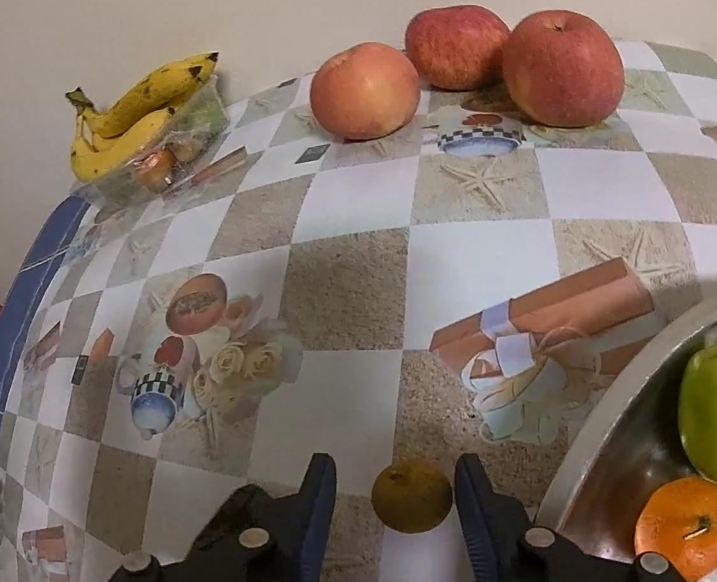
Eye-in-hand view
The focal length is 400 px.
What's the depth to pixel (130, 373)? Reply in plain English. About 220 millimetres from the camera.
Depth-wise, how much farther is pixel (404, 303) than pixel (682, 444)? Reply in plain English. By about 81 millimetres.
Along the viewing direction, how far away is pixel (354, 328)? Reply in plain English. About 173 millimetres.
